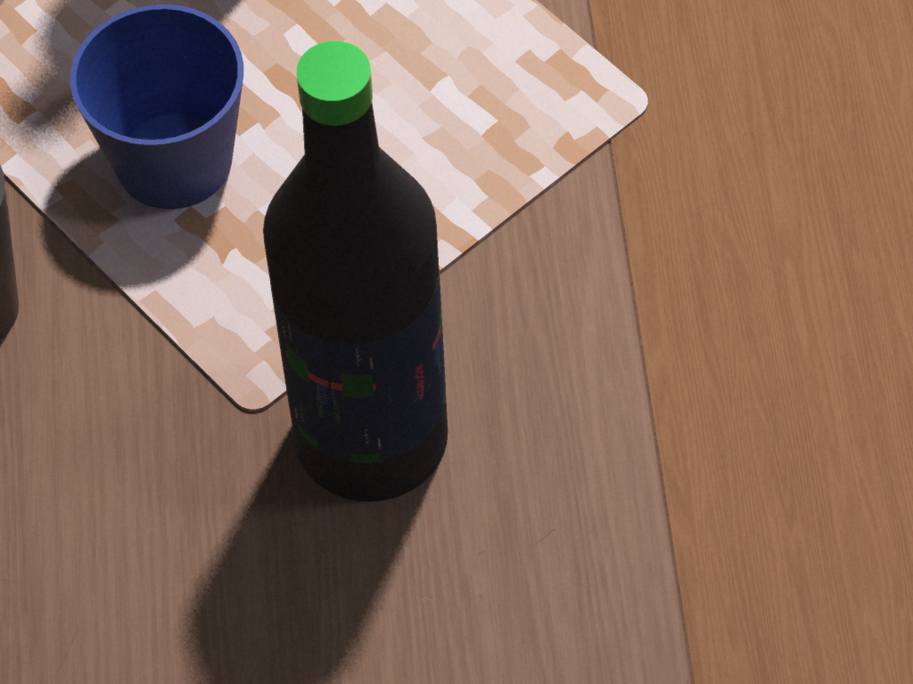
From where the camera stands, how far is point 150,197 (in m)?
1.435

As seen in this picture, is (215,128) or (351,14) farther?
(351,14)

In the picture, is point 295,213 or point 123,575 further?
point 123,575

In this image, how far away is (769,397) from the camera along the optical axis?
222.6 centimetres

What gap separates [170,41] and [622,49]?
3.351 ft

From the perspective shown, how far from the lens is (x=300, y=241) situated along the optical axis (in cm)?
119.0

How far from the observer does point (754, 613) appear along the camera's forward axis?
212.9cm

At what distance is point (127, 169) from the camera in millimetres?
1411

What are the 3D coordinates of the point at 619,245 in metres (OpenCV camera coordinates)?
(0.084, -0.050, 1.431)

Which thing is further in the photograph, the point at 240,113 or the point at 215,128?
the point at 240,113

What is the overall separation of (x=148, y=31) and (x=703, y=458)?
88.6 cm

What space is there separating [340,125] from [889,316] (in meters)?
1.204

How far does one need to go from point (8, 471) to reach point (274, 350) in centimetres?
14.5

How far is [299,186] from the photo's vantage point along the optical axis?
1180 millimetres

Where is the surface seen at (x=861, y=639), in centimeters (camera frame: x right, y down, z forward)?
(30.8, 22.6, 211.6)

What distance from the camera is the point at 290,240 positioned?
3.918 ft

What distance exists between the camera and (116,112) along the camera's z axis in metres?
1.448

